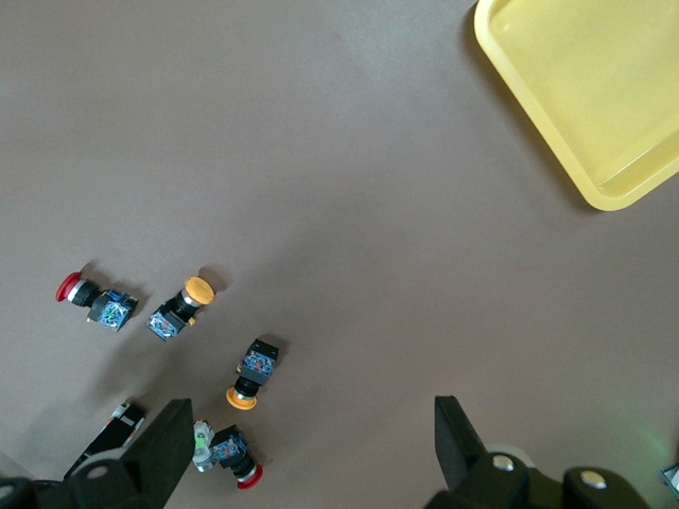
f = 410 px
| the yellow tray at 594,89 position wrt fingertips | 28 centimetres to the right / 20 centimetres up / 28 centimetres forward. |
